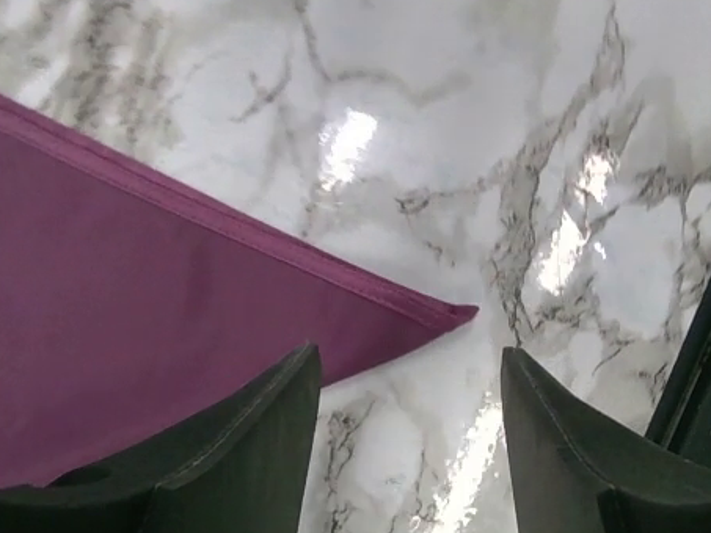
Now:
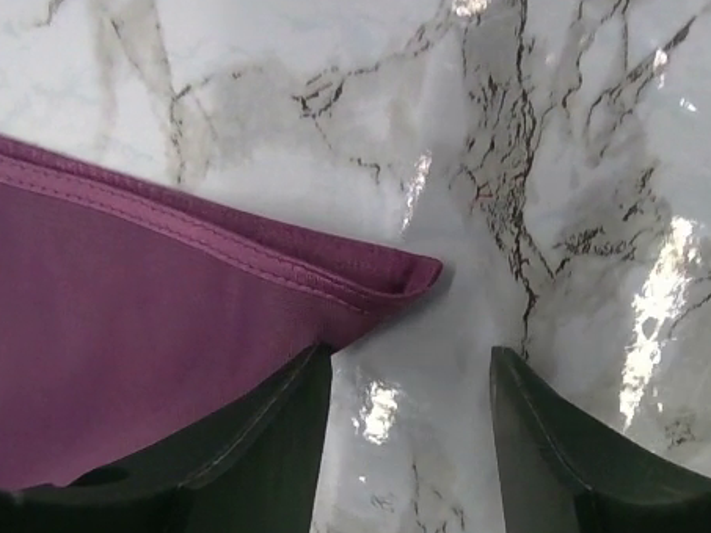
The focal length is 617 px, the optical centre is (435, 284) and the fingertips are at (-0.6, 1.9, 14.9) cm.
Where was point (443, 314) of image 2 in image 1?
[463, 346]
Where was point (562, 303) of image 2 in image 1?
[536, 347]
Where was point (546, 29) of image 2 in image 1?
[547, 195]
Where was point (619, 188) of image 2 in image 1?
[574, 285]
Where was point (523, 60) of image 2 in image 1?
[533, 208]
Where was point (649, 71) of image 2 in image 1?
[595, 227]
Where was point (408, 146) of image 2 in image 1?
[461, 241]
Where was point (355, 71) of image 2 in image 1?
[438, 193]
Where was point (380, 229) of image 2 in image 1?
[435, 286]
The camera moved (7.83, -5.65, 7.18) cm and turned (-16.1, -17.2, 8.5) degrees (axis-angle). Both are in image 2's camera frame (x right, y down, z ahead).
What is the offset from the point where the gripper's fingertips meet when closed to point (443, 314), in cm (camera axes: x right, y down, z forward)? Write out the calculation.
Same point in image 1: (463, 346)
Lens distortion: small
Without the rotation = (463, 346) rotated by (16.1, 17.2, -8.5) degrees = (656, 149)
Disparity in x = 656 - 443 = 213 px
Pixels from centre = 656 - 435 = 221 px
Depth = (focal length * move right - pixels from centre * move ahead) / disparity = (617 * 7.83 - 221 * 7.18) / 213 = (4831.11 - 1586.78) / 213 = 3244.33 / 213 = 15.2 cm
Right of the camera = (x - centre x) * depth / focal length = (443 - 435) * 15.2 / 617 = 0.2 cm
Down from the camera = (y - centre y) * depth / focal length = (314 - 284) * 15.2 / 617 = 0.7 cm
From the fingertips = (right, down, depth) - fingertips = (0.2, 0.7, 15.2) - (-0.6, 1.9, 14.9) = (0.8, -1.2, 0.3) cm
Between the fingers? maybe
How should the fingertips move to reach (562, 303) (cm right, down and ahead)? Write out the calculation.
Same point in image 1: (536, 347)
Lens distortion: small
Without the rotation = (536, 347) rotated by (16.1, 17.2, -8.5) degrees = (742, 136)
Disparity in x = 742 - 562 = 180 px
Pixels from centre = 742 - 435 = 307 px
Depth = (focal length * move right - pixels from centre * move ahead) / disparity = (617 * 7.83 - 307 * 7.18) / 180 = (4831.11 - 2204.26) / 180 = 2626.85 / 180 = 14.6 cm
Right of the camera = (x - centre x) * depth / focal length = (562 - 435) * 14.6 / 617 = 3.0 cm
Down from the camera = (y - centre y) * depth / focal length = (303 - 284) * 14.6 / 617 = 0.4 cm
From the fingertips = (right, down, depth) - fingertips = (3.0, 0.4, 14.6) - (-0.6, 1.9, 14.9) = (3.6, -1.5, -0.3) cm
Between the fingers? maybe
